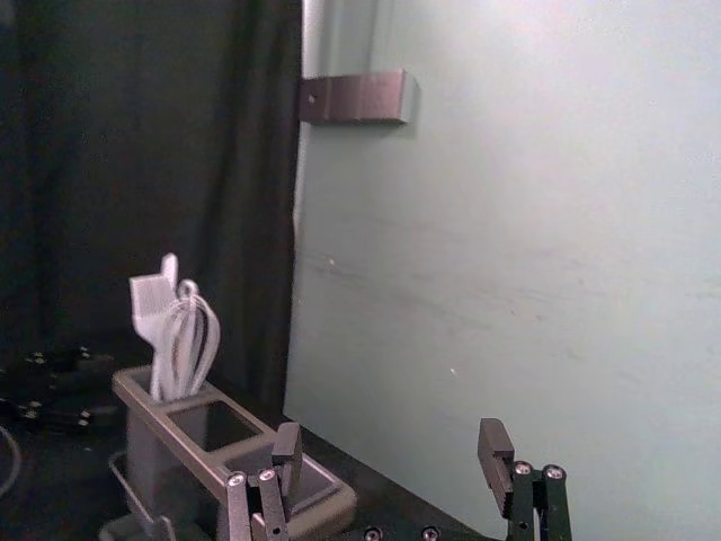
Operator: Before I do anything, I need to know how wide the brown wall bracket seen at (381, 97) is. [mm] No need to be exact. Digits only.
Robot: 94
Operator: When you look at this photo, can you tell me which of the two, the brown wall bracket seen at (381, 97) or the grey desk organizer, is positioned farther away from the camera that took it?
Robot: brown wall bracket
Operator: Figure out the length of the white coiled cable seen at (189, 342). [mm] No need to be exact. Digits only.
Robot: 95
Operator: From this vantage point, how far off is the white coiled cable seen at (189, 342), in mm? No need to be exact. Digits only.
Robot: 359
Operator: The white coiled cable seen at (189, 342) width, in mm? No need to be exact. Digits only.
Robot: 48
